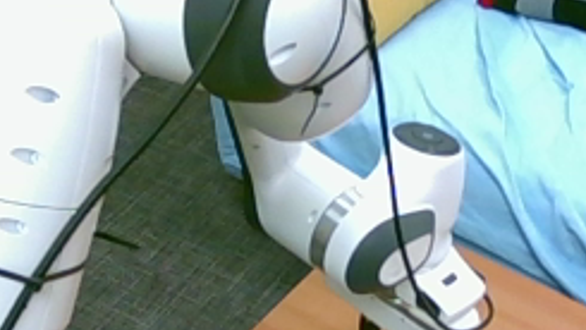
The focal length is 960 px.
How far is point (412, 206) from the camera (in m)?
0.89
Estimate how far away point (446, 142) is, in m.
0.92
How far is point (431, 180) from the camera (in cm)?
90.3
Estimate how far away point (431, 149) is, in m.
0.91
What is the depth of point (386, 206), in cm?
88.2
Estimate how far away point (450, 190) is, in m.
0.93
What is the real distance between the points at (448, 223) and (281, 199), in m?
0.17
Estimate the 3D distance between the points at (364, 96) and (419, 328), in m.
0.41
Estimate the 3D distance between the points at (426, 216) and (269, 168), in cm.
15.4
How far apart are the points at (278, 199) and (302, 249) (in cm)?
5.2
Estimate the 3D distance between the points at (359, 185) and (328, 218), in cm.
4.9
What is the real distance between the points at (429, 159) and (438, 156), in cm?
1.0
